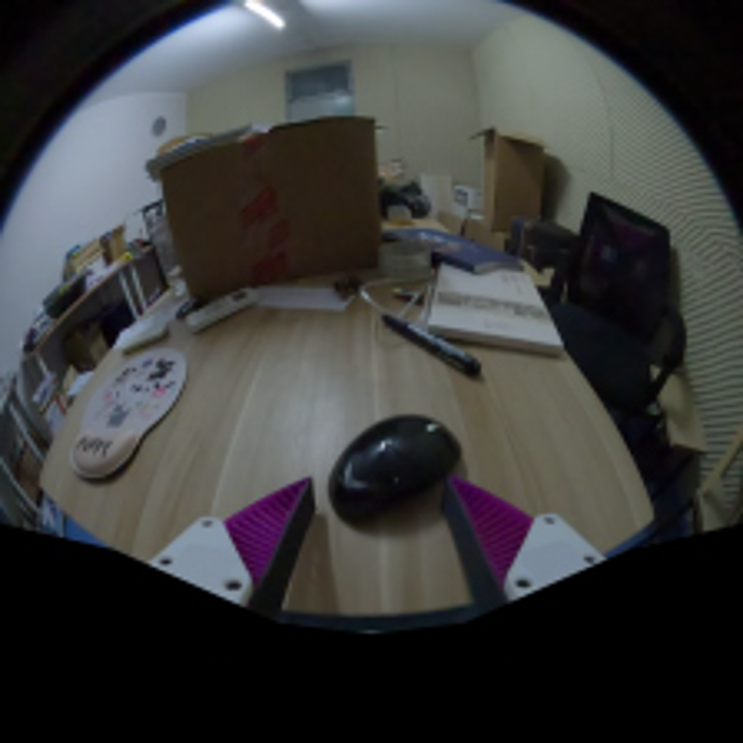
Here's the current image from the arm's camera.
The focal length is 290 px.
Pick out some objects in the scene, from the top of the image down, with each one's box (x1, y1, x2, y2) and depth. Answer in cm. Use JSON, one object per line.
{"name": "cardboard box", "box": [159, 116, 381, 299], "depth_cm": 44.0}
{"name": "cardboard box", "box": [471, 129, 544, 232], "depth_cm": 140.6}
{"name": "cardboard box", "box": [435, 212, 464, 236], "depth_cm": 252.0}
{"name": "cardboard box", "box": [464, 216, 507, 252], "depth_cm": 212.7}
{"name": "black office chair", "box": [507, 216, 577, 308], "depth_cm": 138.5}
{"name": "blue book", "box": [381, 229, 524, 275], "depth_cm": 56.6}
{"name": "white book", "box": [428, 265, 564, 355], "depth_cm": 36.9}
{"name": "white remote control", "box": [186, 289, 259, 332], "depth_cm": 45.4}
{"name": "black pen", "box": [381, 315, 481, 375], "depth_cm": 31.2}
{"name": "black computer mouse", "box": [328, 415, 461, 521], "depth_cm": 18.9}

